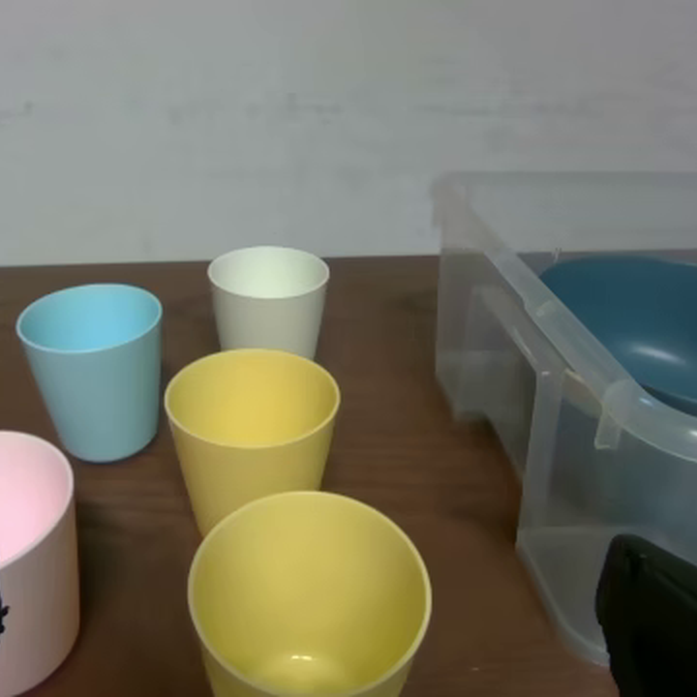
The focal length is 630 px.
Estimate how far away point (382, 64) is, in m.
0.523
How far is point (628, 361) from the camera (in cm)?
38.9
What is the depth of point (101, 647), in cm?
26.3
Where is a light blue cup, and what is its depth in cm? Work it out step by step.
Position in the image: (86, 328)
Opposite edges: (90, 285), (90, 459)
Span in the image = 459 - 285 = 174 px
Physical span ~ 9.9 cm
Distance = focal length * physical span / span in the image = 630 * 9.9 / 174 = 35.8 cm
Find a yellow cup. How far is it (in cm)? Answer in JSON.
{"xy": [250, 399], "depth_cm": 31.8}
